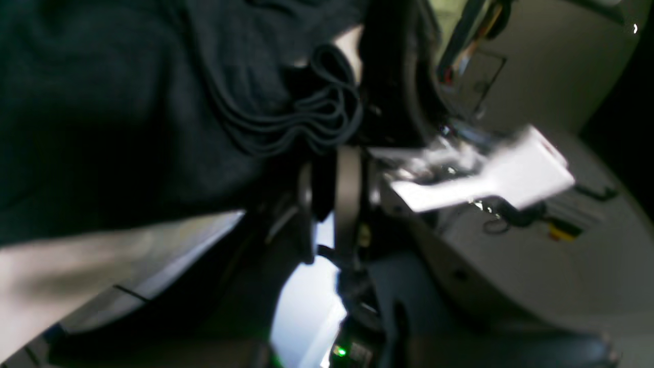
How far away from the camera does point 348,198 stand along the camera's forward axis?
0.320 ft
